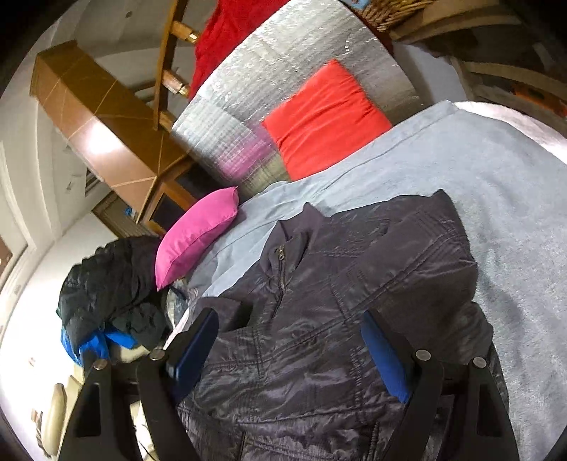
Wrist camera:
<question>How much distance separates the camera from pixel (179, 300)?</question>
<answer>approximately 76.2 centimetres</answer>
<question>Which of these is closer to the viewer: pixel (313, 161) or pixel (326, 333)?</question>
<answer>pixel (326, 333)</answer>
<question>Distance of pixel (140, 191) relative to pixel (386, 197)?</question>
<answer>approximately 115.2 centimetres</answer>
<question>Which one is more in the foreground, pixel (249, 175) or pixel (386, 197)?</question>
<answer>pixel (386, 197)</answer>
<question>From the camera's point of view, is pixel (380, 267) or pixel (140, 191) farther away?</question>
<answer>pixel (140, 191)</answer>
